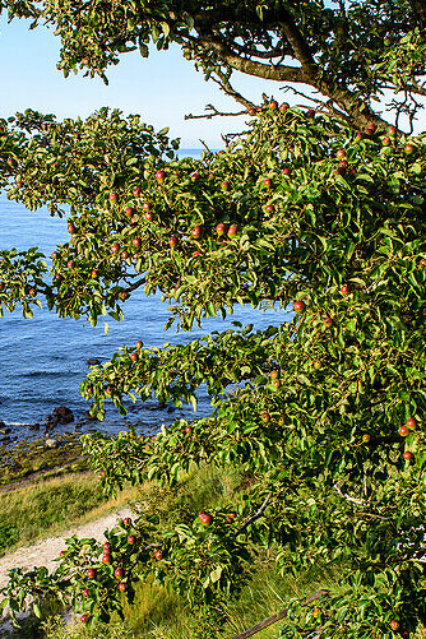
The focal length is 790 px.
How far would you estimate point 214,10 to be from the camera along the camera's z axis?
7.34 meters

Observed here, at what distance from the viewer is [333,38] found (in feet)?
26.6

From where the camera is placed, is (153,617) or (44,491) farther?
(44,491)

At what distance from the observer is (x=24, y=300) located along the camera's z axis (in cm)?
657

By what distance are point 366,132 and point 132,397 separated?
8.87 feet

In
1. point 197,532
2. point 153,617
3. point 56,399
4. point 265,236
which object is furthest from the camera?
point 56,399

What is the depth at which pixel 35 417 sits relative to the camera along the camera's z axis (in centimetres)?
4431

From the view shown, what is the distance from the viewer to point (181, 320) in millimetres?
5666

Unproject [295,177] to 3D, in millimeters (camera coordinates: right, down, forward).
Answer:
(481, -830, 4898)

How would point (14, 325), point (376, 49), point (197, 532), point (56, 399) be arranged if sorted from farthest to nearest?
point (14, 325) > point (56, 399) > point (376, 49) > point (197, 532)

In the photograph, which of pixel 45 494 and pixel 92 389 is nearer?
pixel 92 389

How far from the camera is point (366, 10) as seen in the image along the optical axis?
27.2ft

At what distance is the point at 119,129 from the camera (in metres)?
7.53

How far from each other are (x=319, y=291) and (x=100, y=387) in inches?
81.9

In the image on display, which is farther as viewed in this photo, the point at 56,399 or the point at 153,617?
the point at 56,399

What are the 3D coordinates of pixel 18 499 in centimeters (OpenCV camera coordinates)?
(-752, 696, 2968)

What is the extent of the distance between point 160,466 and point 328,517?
140cm

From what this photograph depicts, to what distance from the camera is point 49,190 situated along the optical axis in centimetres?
725

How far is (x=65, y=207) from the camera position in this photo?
25.3 feet

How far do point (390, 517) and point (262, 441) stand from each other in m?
1.36

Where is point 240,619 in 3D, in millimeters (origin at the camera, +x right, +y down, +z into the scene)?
(442, 4837, 12430)

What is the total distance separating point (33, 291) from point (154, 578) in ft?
8.44

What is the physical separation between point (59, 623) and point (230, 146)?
10.9 metres
